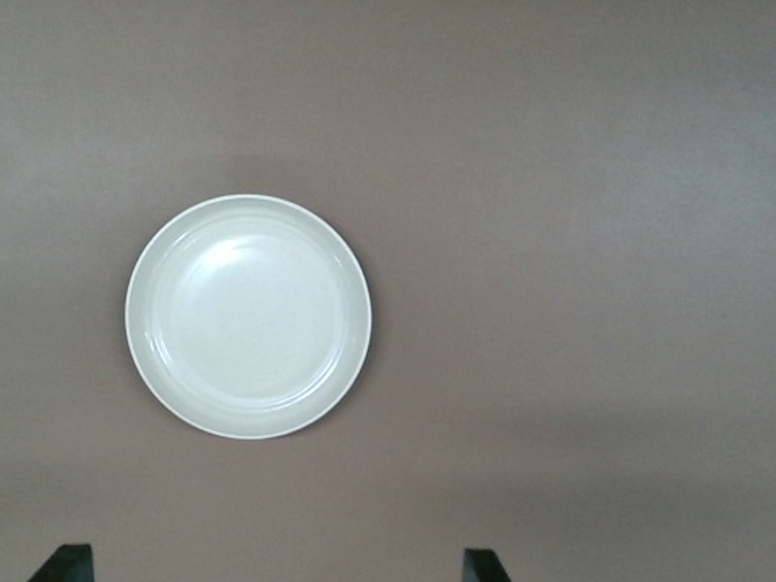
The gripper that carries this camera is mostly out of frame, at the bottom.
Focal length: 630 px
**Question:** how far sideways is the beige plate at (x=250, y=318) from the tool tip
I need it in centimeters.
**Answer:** 4.8 centimetres left

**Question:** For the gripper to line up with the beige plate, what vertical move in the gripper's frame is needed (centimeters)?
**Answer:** 3.1 centimetres up

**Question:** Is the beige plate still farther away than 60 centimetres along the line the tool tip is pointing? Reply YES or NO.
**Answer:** NO

